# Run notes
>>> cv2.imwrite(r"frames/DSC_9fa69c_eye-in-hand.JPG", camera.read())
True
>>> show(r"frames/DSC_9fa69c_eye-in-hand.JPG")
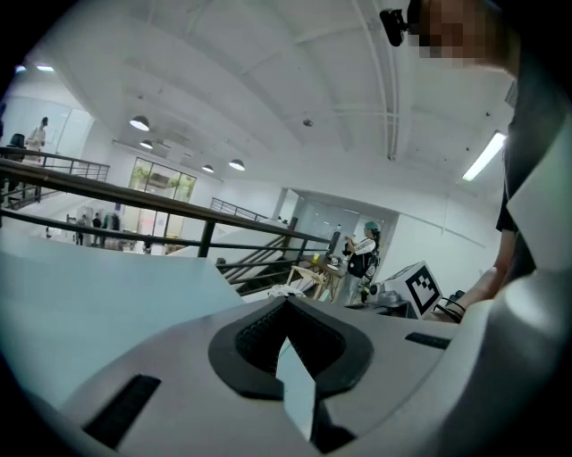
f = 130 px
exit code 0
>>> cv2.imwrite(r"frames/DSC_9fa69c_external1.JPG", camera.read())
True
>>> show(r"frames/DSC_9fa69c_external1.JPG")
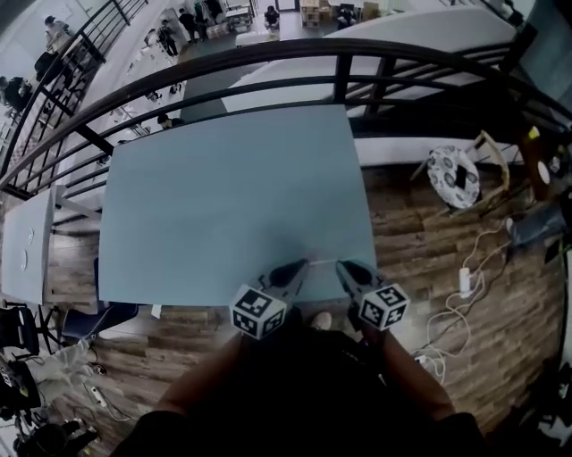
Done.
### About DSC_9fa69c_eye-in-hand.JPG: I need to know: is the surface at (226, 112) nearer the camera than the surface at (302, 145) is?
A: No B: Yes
B: Yes

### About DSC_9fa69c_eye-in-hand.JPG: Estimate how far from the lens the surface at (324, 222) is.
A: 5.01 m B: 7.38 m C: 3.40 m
A: 5.01 m

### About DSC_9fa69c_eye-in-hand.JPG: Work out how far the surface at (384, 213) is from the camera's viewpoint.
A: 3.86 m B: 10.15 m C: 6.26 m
A: 3.86 m

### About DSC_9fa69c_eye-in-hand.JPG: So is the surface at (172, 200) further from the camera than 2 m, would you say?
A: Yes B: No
B: No

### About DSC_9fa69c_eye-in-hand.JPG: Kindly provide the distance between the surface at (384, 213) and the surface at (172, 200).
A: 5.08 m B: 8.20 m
A: 5.08 m

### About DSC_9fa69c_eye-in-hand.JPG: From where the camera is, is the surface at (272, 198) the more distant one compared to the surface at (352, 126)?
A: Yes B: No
A: Yes

